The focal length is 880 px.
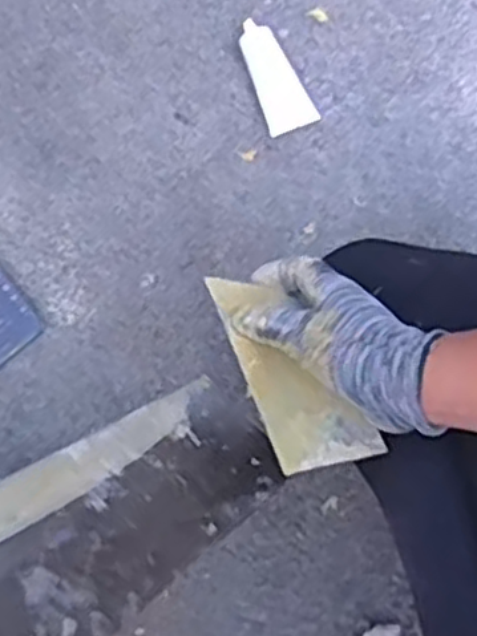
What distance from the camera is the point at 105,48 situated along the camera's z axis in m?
0.93

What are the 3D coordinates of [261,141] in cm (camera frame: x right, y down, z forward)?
(2.3, -18.4, 89.3)

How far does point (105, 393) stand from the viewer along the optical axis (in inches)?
33.21

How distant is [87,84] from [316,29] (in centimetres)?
25.7

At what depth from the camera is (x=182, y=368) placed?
2.778 ft

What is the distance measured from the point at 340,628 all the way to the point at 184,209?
406 mm

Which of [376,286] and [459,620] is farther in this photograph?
[376,286]

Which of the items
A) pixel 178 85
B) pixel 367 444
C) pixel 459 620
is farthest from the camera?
pixel 178 85

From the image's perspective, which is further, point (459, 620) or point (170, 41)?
point (170, 41)

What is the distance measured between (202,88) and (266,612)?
510mm

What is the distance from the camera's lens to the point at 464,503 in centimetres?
54.9

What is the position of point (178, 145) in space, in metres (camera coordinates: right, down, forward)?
(-0.062, -0.180, 0.899)

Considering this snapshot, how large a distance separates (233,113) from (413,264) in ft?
1.03

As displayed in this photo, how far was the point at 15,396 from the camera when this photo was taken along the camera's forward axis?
0.84 metres

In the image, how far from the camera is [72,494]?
1.508 feet

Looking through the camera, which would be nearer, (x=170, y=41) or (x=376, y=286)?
(x=376, y=286)

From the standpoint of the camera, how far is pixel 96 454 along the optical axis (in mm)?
490

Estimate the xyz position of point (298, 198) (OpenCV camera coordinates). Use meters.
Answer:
(0.061, -0.123, 0.885)

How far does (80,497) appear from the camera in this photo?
0.46 metres

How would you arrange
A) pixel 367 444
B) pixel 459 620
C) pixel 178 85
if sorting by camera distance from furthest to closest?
pixel 178 85
pixel 367 444
pixel 459 620

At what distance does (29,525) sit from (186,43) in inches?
25.01

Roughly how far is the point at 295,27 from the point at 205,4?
105 mm

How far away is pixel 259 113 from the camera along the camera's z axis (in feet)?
2.94
